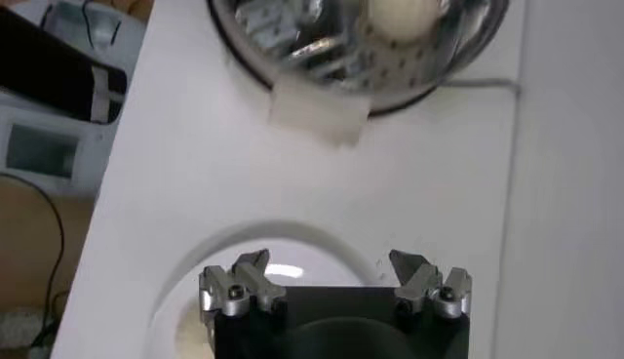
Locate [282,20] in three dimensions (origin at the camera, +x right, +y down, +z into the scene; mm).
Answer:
(-35, -167, 333)

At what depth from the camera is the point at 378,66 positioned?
344mm

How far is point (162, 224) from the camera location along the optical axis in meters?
0.43

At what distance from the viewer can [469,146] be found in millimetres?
512

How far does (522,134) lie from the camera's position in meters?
0.52

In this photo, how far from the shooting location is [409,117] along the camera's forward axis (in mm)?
502

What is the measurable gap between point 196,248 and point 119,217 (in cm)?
10.9

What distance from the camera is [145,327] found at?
0.41m

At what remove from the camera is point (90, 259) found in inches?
16.26

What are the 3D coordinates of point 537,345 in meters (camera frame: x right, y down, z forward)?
(0.290, 0.215, 0.413)

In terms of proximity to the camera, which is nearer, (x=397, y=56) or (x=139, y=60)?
(x=397, y=56)

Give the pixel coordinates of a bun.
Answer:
[402,14]

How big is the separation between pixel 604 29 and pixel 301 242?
48.8 centimetres

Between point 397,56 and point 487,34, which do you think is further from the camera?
point 397,56

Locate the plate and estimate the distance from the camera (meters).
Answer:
[175, 293], 0.398 meters

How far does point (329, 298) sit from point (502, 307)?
451 millimetres

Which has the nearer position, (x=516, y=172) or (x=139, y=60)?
(x=139, y=60)

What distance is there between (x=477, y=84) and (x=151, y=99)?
50.8 cm

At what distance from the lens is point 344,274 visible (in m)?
0.45

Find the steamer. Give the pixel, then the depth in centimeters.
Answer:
(292, 68), 26.0 centimeters
